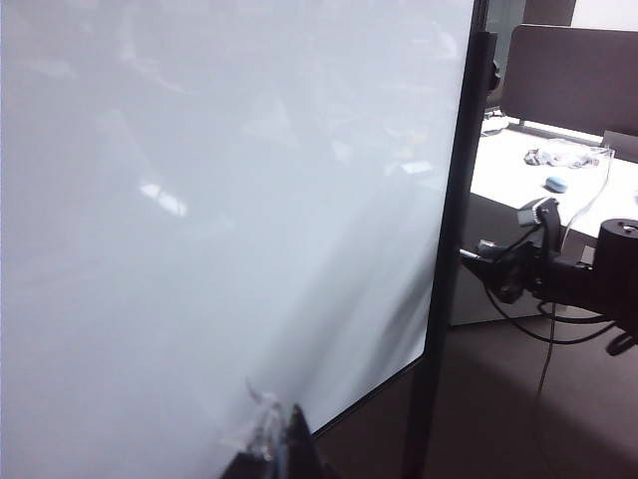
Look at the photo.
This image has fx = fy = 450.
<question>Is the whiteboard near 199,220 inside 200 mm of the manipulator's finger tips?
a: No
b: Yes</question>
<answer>a</answer>
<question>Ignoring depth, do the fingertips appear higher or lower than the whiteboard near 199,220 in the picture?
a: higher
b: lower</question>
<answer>b</answer>
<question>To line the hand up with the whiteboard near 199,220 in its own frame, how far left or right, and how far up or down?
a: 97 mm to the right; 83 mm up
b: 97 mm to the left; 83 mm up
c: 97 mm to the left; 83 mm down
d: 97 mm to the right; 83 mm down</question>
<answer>c</answer>
